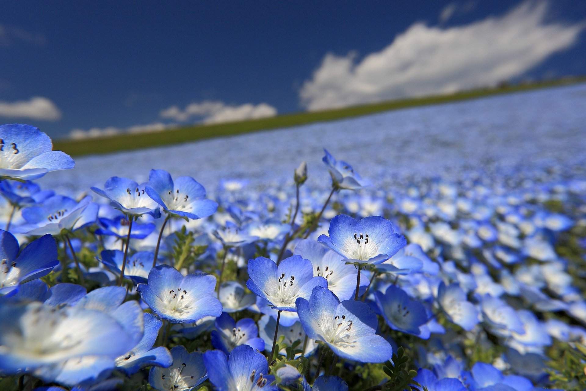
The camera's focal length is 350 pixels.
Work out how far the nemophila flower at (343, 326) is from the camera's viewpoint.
About 4.0 inches
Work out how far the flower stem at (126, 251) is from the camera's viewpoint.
About 4.3 inches
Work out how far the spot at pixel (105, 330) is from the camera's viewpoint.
About 2.7 inches
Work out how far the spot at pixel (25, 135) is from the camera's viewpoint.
About 4.2 inches
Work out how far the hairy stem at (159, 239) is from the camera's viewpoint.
About 4.4 inches
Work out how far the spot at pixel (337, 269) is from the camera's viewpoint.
About 4.8 inches
